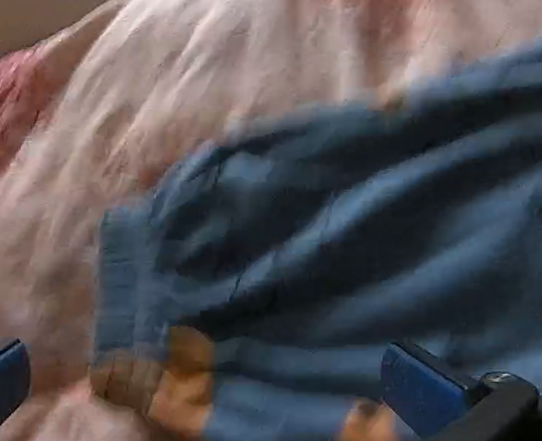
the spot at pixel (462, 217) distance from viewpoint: 7.6 inches
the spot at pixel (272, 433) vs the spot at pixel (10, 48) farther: the spot at pixel (10, 48)
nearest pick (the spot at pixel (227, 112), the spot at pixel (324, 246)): the spot at pixel (324, 246)
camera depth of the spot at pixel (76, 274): 9.1 inches
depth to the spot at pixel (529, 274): 6.9 inches
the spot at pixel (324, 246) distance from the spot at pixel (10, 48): 59.7 inches
